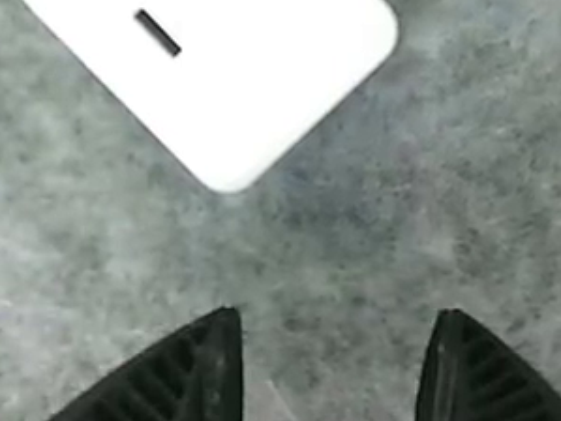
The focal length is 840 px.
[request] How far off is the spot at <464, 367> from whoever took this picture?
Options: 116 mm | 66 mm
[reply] 116 mm
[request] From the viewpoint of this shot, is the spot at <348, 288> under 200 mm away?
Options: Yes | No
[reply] Yes
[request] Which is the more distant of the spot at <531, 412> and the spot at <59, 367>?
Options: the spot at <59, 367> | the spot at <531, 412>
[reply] the spot at <59, 367>
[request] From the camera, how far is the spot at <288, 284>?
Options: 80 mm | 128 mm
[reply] 128 mm
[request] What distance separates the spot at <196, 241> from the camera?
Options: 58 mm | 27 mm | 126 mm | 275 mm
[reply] 126 mm
